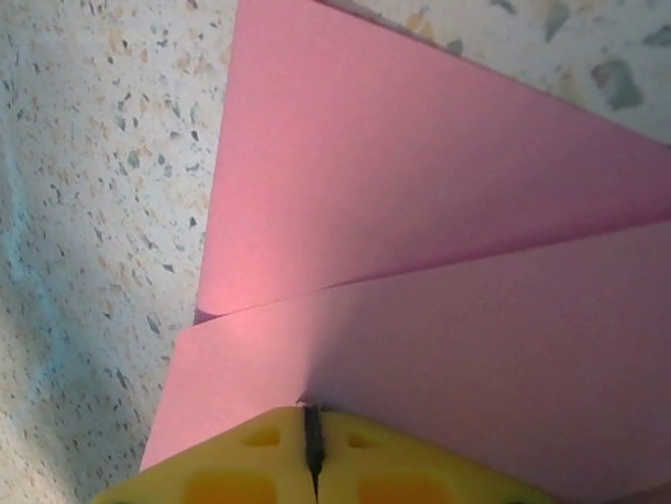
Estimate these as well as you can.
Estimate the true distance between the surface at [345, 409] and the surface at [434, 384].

About 0.018 meters.

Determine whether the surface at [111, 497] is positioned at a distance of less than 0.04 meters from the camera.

Nope.

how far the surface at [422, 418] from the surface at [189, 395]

About 0.057 meters.

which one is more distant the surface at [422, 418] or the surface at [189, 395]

The surface at [189, 395].

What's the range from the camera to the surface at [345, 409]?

About 0.088 meters.

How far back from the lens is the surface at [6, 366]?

About 0.201 meters.

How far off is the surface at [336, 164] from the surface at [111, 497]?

About 0.046 meters.

